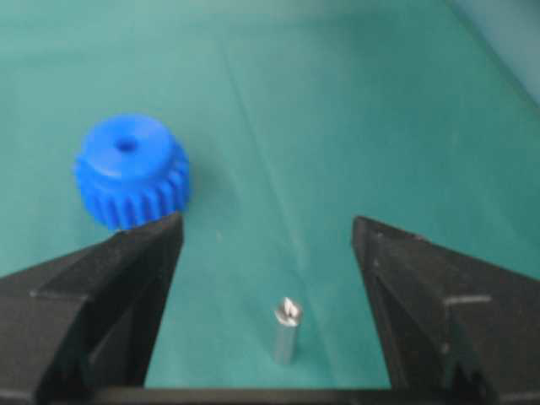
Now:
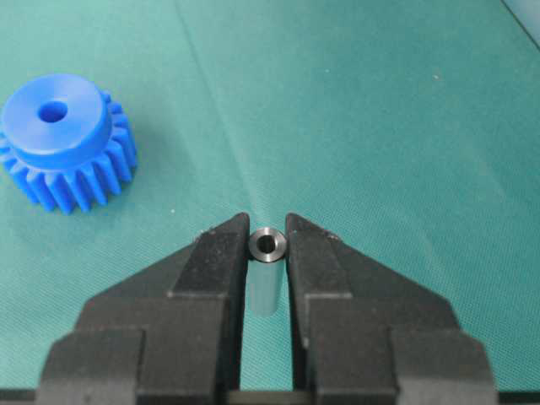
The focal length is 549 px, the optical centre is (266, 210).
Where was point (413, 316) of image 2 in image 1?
on the gripper
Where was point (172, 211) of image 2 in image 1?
[219, 235]
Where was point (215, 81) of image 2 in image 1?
[260, 131]
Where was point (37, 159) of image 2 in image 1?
[111, 182]
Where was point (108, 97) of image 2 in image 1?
[173, 137]
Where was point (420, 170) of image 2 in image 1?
[439, 214]
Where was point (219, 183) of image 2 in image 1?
[261, 215]
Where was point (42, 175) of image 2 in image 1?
[113, 197]
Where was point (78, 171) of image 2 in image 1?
[143, 195]
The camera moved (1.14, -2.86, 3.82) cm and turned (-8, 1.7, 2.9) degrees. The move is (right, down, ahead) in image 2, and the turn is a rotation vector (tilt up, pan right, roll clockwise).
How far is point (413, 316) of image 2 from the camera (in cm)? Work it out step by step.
Same point in image 1: it moves with the camera, so can't triangulate
Estimated depth ≈ 8.8 cm
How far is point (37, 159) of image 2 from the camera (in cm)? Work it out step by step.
Same point in image 1: (111, 182)
Lens distortion: small
Corrected for the turn = (111, 182) rotated by (8, -1.7, -2.9) degrees = (87, 112)
Disparity in x = 87 − 37 = 50 px
Pixels from centre = 87 − 266 = -179 px
Depth = (focal length × move right − pixels from centre × move ahead) ÷ disparity = (549 × 1.14 − (-179) × 3.82) ÷ 50 = (625.86 − (-683.78)) ÷ 50 = 1309.64 ÷ 50 = 26.2 cm
